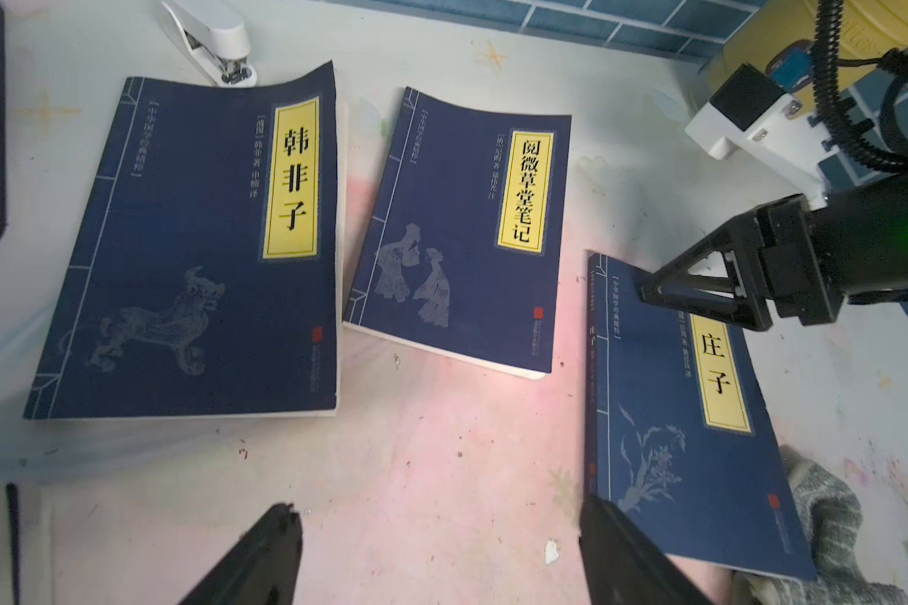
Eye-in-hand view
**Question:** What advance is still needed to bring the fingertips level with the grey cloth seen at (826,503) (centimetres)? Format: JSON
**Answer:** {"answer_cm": 12.0}

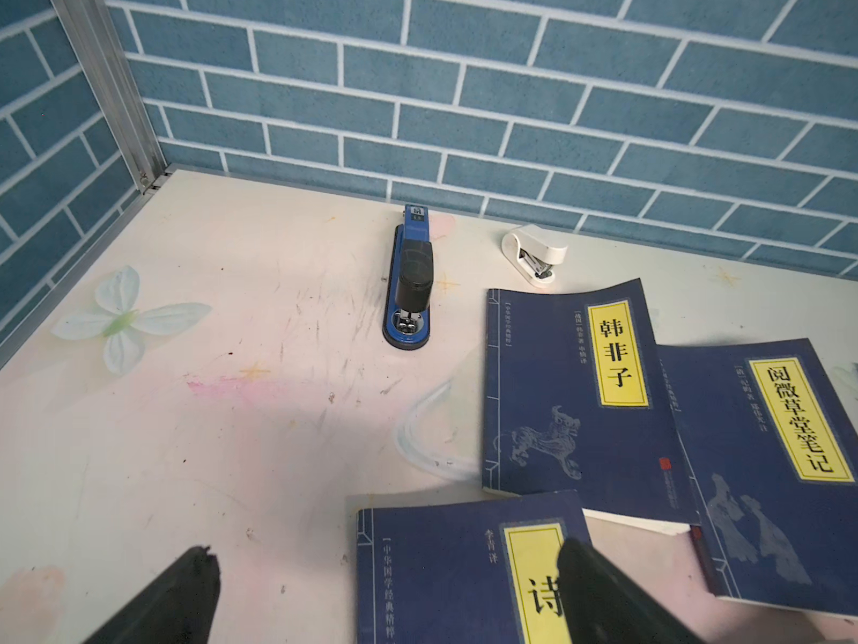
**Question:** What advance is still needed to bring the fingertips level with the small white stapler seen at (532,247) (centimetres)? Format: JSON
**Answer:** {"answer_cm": 29.1}

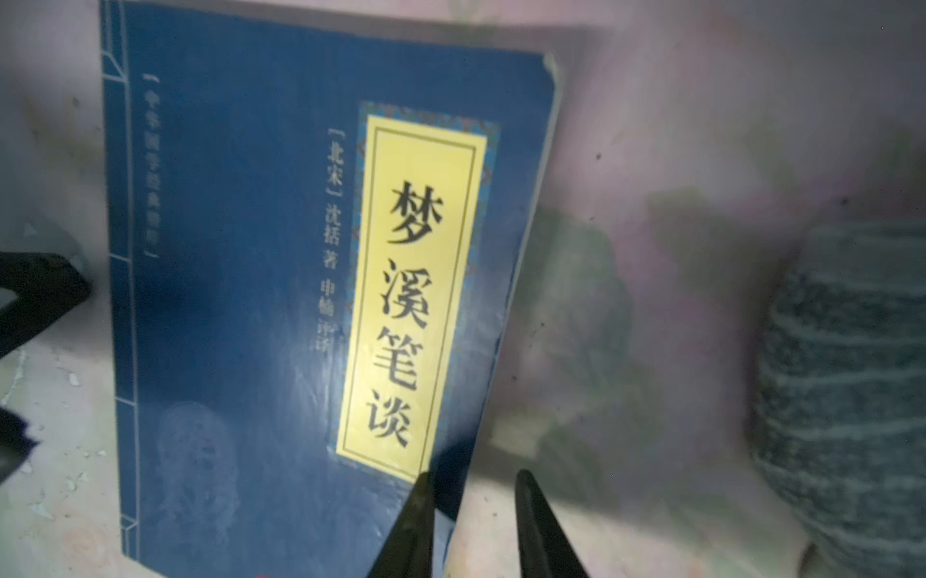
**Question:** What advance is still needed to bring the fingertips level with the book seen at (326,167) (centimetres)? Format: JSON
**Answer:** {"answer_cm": 3.0}

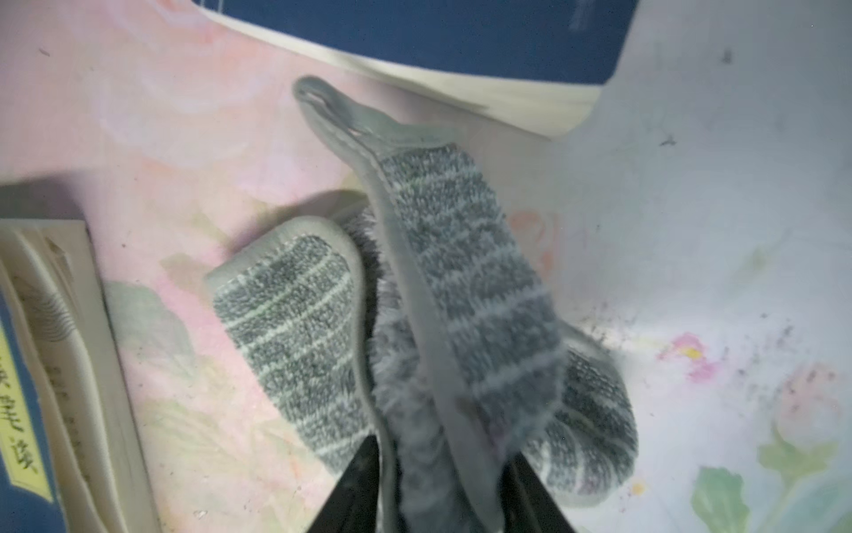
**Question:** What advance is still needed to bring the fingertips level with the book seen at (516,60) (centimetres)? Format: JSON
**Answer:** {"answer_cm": 4.0}

